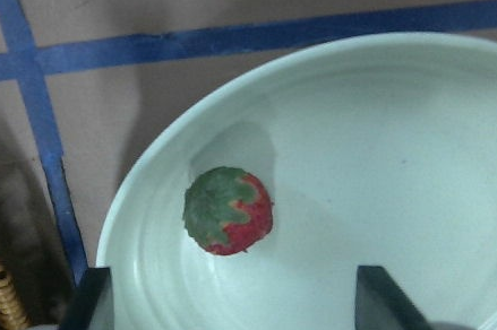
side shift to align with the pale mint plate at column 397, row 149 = 6.0 centimeters to the right
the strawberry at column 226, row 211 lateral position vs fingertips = 0.2 centimeters to the left
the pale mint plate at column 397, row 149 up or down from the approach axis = up
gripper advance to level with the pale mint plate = 4.0 centimeters
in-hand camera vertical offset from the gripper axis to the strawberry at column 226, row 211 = 1.7 centimeters up
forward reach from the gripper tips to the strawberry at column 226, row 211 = 2.0 centimeters
